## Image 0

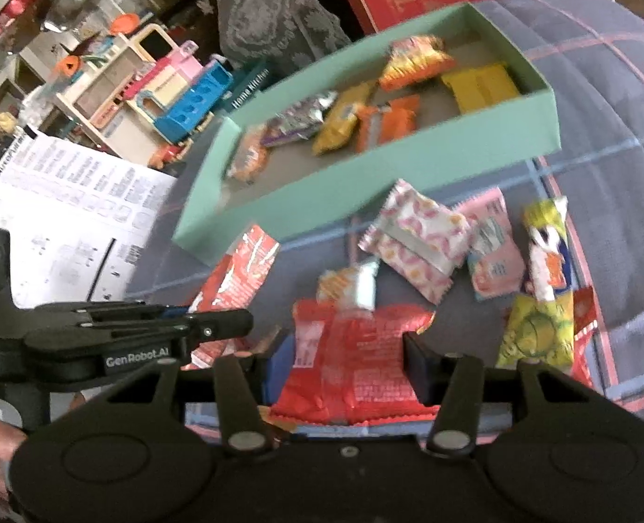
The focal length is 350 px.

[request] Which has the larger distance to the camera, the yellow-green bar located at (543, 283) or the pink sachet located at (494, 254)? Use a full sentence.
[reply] In terms of distance to the camera, between the yellow-green bar located at (543, 283) and the pink sachet located at (494, 254) the larger belongs to the pink sachet.
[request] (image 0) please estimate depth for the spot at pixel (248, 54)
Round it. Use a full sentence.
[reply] The spot at pixel (248, 54) is at a depth of 107 cm.
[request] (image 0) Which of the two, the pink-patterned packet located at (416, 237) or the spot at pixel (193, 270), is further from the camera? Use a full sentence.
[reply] Ranking the pink-patterned packet located at (416, 237) and the spot at pixel (193, 270) by depth, the farther comes out as the spot at pixel (193, 270).
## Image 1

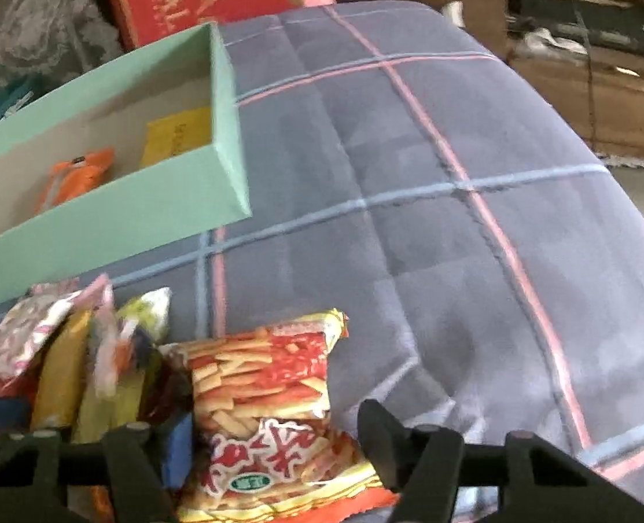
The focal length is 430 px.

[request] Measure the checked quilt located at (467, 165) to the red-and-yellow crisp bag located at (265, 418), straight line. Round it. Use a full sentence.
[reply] The distance from the checked quilt located at (467, 165) to the red-and-yellow crisp bag located at (265, 418) is 21 cm.
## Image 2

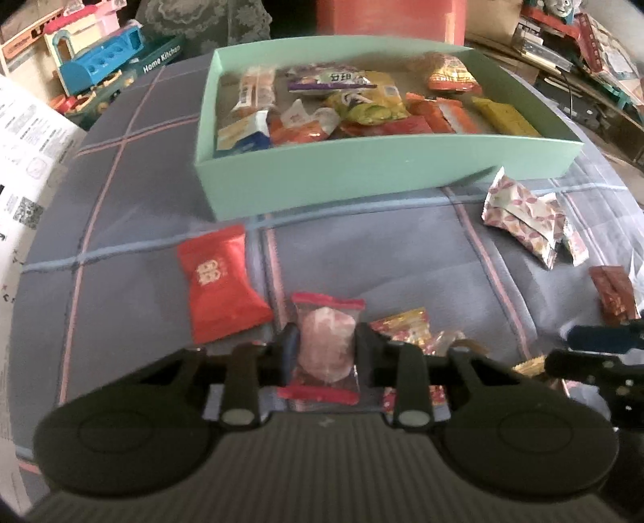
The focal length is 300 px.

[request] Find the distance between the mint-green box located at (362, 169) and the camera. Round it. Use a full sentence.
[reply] In this image, the depth of the mint-green box located at (362, 169) is roughly 20 cm.
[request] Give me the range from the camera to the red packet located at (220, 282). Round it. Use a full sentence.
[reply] From where the picture was taken, the red packet located at (220, 282) is about 17 cm away.
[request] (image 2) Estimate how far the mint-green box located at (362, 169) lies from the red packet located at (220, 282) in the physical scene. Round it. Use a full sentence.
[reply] Taking depth into account, the red packet located at (220, 282) and the mint-green box located at (362, 169) are 12 cm apart.
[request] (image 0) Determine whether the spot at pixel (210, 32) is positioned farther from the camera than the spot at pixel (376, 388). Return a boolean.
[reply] true
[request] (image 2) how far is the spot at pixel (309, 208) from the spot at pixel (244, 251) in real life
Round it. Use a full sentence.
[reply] The Euclidean distance from the spot at pixel (244, 251) to the spot at pixel (309, 208) measures 6 cm.
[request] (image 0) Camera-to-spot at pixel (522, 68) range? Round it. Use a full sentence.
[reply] The spot at pixel (522, 68) has a depth from the camera of 22 cm.
